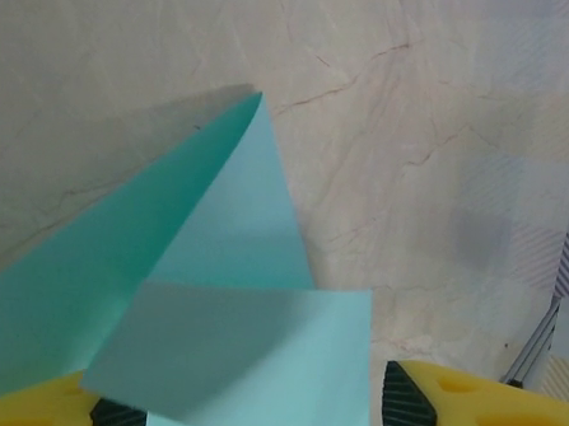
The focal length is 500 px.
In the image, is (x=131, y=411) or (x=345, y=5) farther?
(x=345, y=5)

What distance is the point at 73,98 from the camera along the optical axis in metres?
0.083

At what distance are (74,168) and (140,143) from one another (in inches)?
0.58

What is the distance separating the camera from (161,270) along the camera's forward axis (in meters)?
0.108

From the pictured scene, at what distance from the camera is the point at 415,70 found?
0.614 ft

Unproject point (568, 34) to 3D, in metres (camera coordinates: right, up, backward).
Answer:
(0.215, 0.135, -0.383)

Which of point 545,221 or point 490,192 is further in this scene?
point 545,221

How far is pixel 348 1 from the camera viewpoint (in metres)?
0.142

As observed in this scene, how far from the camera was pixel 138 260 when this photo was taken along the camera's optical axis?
10.3 cm

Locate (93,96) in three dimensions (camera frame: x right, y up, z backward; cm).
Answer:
(-3.4, 2.1, -8.6)

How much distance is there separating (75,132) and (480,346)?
1.165 feet

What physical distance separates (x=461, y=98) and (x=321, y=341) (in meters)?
0.148

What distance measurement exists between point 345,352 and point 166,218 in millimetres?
75

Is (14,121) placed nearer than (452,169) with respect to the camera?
Yes

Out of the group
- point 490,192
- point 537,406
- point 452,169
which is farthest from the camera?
point 490,192

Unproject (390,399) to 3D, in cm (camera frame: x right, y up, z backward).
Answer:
(1.9, -3.4, -9.2)

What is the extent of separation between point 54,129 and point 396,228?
150 millimetres

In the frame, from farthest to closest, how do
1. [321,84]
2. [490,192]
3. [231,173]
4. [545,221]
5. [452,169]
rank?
[545,221] → [490,192] → [452,169] → [321,84] → [231,173]

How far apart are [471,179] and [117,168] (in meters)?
0.218

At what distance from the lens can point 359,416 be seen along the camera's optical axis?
0.570 ft

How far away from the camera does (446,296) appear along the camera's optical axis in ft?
0.910

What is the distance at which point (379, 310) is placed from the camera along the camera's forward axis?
8.26 inches

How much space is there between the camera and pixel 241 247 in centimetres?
12.8
